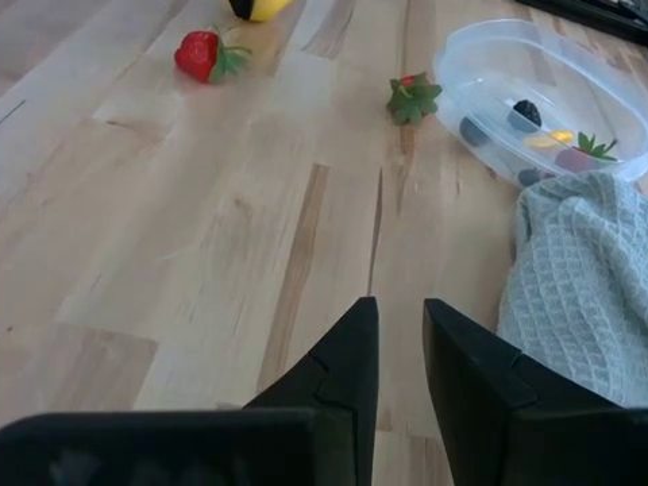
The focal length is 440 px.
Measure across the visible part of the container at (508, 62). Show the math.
Physical size ≈ 16.1 cm
Opposite edges: (444, 49), (640, 175)
Size in pixels = √((640 − 444)² + (175 − 49)²) = 233 px
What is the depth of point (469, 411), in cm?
7.7
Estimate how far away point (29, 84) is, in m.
0.253
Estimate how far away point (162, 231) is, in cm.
21.8
